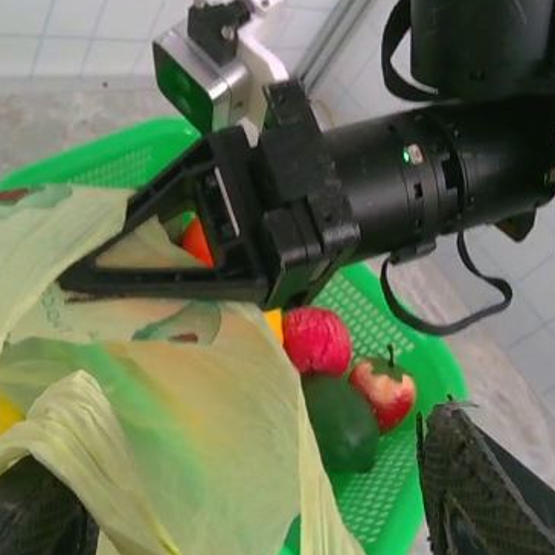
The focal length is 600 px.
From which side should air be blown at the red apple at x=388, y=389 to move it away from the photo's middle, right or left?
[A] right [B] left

B

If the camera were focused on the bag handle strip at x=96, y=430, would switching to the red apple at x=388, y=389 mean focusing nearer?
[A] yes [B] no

B

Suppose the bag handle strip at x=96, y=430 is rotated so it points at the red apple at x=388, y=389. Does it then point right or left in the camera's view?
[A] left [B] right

B

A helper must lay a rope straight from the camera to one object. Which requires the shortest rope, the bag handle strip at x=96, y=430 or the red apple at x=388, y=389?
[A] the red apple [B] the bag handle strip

B

